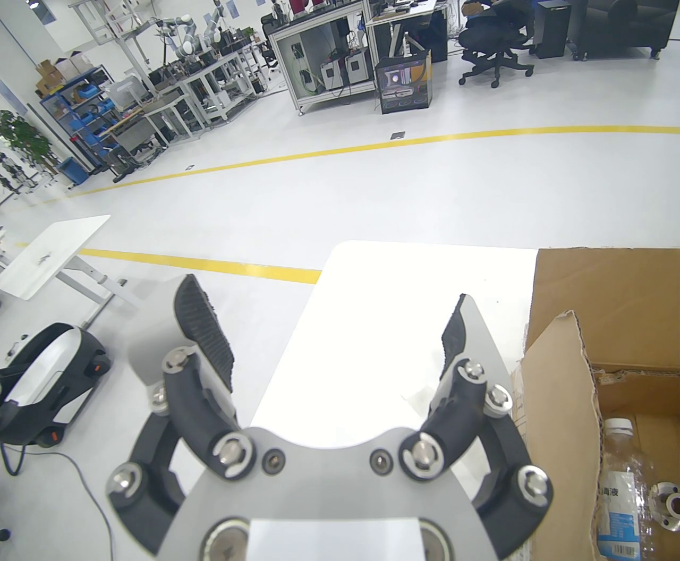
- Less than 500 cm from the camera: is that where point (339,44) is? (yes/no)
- Yes
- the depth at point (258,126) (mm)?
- ~3379 mm
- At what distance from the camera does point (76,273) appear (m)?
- ~2.334 m
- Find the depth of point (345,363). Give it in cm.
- ~49.1 cm
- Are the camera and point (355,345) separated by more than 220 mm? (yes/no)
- Yes
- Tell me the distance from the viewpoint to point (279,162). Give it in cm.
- ~251.3 cm
